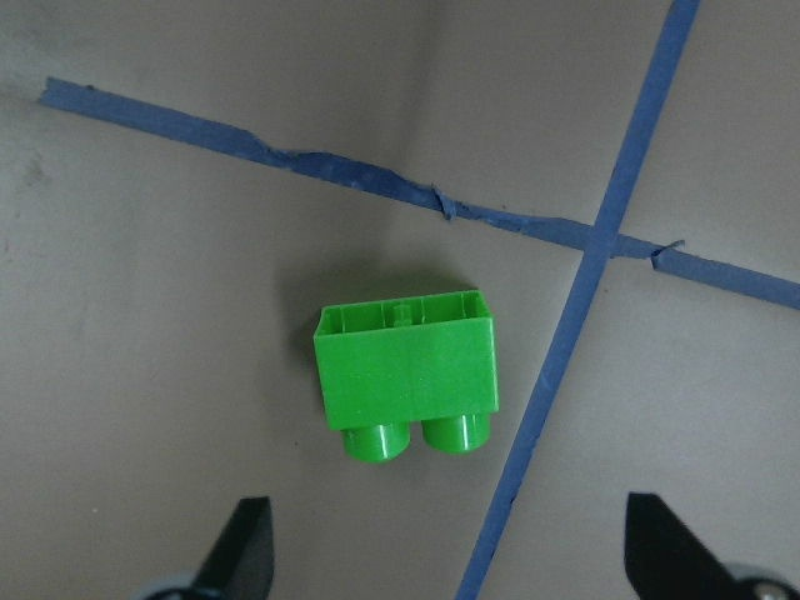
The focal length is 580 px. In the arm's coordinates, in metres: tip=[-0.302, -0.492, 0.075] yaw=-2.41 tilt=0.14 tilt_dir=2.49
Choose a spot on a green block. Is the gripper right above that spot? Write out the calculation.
Green block: pixel (401, 361)
Where the gripper would land: (431, 424)
Offset right in the picture ≈ -0.011 m
Offset up in the picture ≈ 0.026 m
Picture right, in the arm's axes = (cos(yaw), sin(yaw)) = (cos(-2.41), sin(-2.41)) = (-0.744, -0.668)
Picture up, in the arm's axes = (-sin(yaw), cos(yaw)) = (0.668, -0.744)
Move = offset right * picture right + offset up * picture up = -0.011 * (-0.744, -0.668) + 0.026 * (0.668, -0.744) = (0.026, -0.012) m
Target = tip + move = (-0.302, -0.492) + (0.026, -0.012) = (-0.276, -0.504) m
Distance to move = sqrt(0.026^2 + (-0.012)^2) = 0.029 m
Lined up (within 0.02 m)? 0.029 >= 0.02, so no
